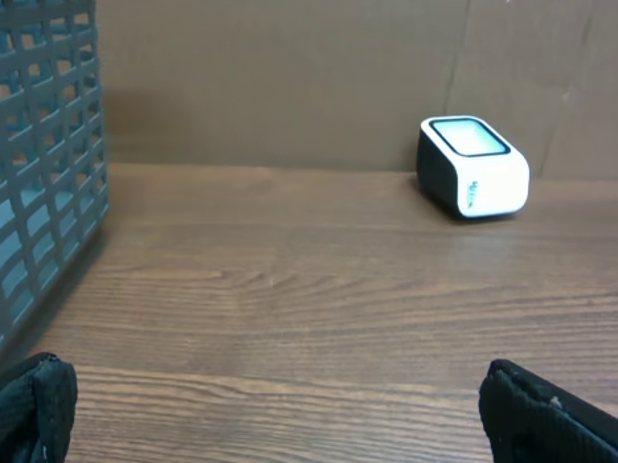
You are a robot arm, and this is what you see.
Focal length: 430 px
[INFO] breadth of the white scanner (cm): 12.5
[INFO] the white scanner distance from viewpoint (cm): 45.9
